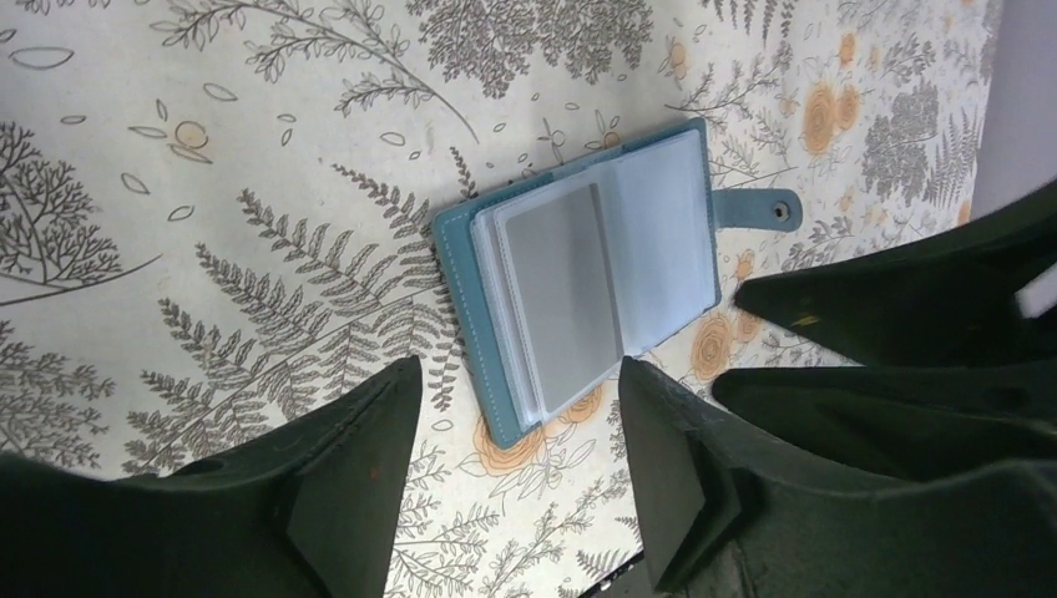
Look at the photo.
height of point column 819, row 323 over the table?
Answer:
It's 83 millimetres up.
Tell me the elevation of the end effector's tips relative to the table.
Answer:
The drop is 63 millimetres.
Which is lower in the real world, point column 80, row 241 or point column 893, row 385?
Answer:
Point column 80, row 241 is lower.
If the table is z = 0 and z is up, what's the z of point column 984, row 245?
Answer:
It's 129 millimetres up.
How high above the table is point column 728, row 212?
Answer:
Its height is 16 millimetres.
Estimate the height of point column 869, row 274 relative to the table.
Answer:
It's 99 millimetres up.
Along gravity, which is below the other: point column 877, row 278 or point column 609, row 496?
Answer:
Point column 609, row 496 is lower.
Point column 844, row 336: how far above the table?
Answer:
Its height is 90 millimetres.
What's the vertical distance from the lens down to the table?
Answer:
The camera is at 176 millimetres.
